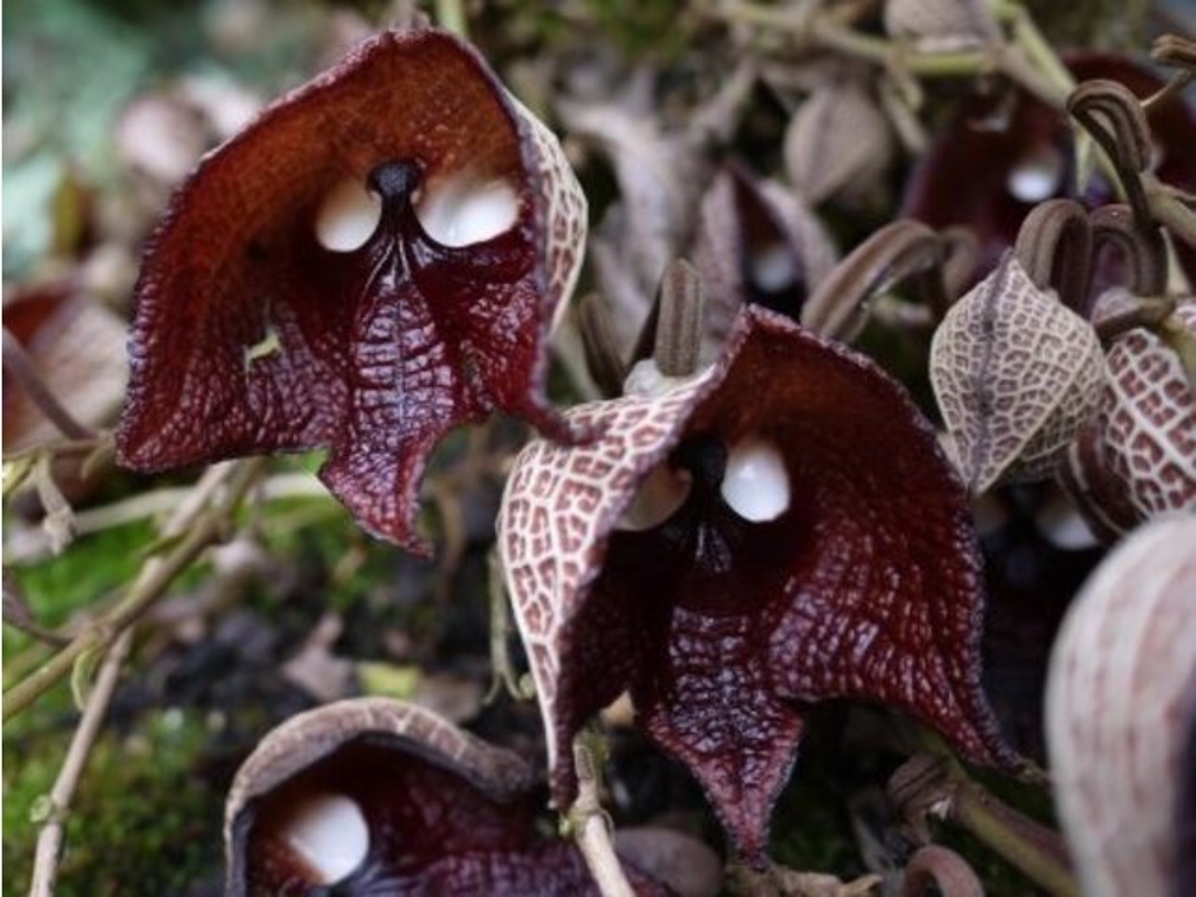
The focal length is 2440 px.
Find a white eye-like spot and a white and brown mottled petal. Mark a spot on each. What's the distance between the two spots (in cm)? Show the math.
White eye-like spot: at (468, 210), depth ≈ 24.6 cm
White and brown mottled petal: at (1013, 378), depth ≈ 23.4 cm
Offset across the image ≈ 5.6 cm
Depth offset = 24.6 − 23.4 = 1.2 cm
Total distance = √(offset across the image² + depth offset²) = √(5.6² + 1.2²) = 5.7 cm
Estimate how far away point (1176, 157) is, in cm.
30.3
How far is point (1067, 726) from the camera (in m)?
0.189
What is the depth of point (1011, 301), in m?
0.233
